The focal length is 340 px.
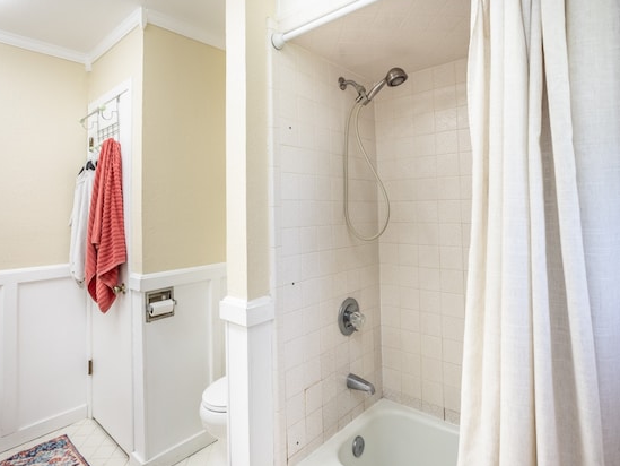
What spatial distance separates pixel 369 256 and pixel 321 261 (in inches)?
15.2

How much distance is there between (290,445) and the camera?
1240 mm

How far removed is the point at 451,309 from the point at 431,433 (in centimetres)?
57

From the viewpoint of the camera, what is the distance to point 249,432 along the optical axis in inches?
44.3

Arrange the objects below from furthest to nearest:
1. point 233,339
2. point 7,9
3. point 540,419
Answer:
point 7,9, point 233,339, point 540,419

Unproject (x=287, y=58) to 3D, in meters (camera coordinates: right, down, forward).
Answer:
(-0.09, -0.66, 1.27)

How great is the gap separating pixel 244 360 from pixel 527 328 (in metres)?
0.83

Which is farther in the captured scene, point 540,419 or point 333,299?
point 333,299

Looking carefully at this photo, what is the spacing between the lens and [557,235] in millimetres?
746

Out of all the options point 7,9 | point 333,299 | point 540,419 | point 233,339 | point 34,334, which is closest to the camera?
point 540,419

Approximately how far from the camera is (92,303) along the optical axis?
2.26m

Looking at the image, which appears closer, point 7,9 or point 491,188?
point 491,188

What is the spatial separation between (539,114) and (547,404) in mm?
581

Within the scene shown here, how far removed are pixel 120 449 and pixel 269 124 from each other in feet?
6.91

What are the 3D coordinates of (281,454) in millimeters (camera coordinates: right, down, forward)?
(-104, 796, 1208)

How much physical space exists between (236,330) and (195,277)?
95 cm

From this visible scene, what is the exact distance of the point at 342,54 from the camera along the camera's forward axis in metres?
1.39

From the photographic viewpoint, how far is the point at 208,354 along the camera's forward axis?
2087 mm

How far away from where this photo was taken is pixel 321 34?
1.22 metres

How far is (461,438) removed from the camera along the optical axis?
0.82 meters

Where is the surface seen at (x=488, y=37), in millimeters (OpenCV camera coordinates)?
(437, -479, 835)

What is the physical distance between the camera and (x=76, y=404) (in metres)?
2.26

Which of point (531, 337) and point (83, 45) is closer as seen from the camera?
point (531, 337)
